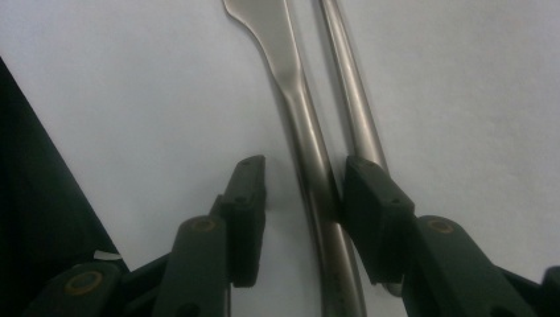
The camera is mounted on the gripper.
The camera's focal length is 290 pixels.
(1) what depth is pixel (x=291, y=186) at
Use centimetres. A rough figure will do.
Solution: 11 centimetres
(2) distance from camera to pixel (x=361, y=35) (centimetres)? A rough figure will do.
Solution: 10 centimetres
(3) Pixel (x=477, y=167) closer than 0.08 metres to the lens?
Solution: nope
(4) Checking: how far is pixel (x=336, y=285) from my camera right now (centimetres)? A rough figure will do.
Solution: 10 centimetres
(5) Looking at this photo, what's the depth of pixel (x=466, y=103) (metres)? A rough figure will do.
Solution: 0.11 metres
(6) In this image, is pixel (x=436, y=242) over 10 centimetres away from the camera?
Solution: nope
